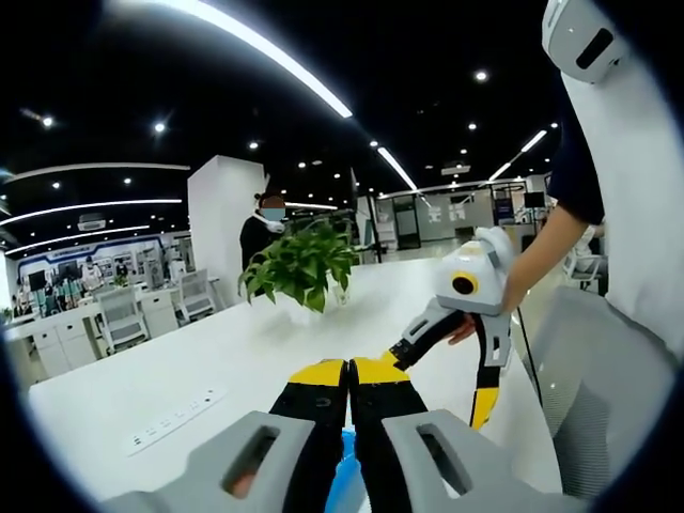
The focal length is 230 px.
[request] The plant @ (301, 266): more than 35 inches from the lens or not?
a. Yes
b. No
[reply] b
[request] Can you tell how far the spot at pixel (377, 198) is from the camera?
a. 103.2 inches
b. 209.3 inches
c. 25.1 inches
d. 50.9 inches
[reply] b
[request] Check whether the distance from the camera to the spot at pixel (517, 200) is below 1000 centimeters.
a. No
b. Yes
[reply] b
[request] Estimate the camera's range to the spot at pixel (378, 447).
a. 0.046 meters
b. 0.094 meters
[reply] a
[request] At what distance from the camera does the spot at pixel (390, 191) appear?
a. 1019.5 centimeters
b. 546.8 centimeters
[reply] b
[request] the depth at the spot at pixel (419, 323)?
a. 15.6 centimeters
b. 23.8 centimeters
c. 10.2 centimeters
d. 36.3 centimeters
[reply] b
